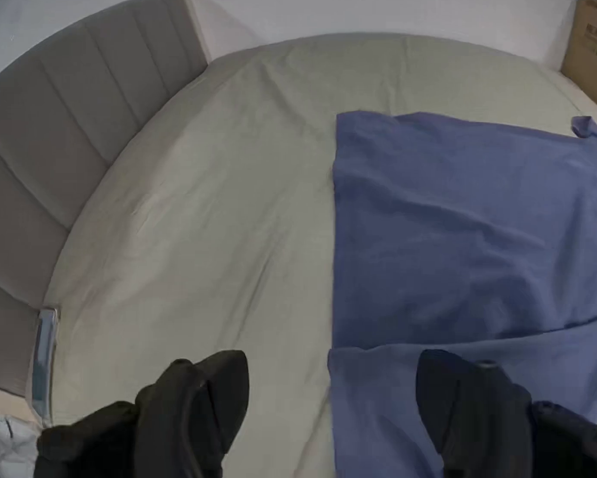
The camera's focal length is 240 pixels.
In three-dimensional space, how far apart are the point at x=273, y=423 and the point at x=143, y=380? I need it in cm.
12.4 cm

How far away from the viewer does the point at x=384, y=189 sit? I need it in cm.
21.6 cm

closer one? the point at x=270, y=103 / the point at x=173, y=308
the point at x=173, y=308

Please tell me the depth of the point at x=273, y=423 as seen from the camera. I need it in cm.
13.2 cm

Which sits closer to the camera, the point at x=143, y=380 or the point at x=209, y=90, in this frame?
the point at x=143, y=380

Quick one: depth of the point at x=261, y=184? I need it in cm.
25.3 cm

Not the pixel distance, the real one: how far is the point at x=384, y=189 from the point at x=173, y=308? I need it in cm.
22.0 cm

